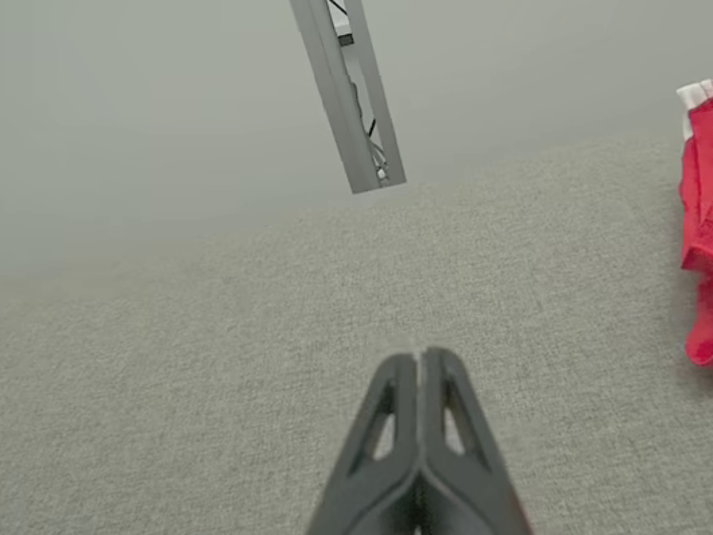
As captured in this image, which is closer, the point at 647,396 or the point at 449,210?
the point at 647,396

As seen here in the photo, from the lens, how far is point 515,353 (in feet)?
0.86

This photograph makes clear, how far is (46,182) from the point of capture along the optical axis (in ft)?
2.66

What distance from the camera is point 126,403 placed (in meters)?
0.31

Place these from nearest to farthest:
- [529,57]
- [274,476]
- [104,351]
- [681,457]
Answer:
[681,457]
[274,476]
[104,351]
[529,57]

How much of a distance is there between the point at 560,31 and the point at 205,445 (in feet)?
1.98

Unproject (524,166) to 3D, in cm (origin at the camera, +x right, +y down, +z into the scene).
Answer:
(11.4, -6.9, 44.7)

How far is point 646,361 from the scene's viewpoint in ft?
0.78

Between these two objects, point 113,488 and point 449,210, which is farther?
point 449,210

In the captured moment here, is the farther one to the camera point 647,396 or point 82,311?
point 82,311

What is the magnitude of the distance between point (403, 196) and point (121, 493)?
26.7cm

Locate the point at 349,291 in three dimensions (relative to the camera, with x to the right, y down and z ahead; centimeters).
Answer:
(-0.4, 1.2, 34.3)

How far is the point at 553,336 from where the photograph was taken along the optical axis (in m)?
0.27

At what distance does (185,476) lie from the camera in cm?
25.3

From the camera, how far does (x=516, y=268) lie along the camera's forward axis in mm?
318

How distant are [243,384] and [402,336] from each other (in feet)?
0.24

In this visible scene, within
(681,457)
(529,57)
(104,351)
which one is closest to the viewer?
(681,457)

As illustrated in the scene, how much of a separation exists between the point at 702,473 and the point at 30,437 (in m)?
0.28

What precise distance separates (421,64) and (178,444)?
22.10 inches

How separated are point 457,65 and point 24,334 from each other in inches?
20.08

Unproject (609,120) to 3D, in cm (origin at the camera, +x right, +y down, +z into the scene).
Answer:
(28.2, -16.5, 73.1)

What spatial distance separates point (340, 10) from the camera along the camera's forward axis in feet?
2.35

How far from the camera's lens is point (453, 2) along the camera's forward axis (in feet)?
2.29
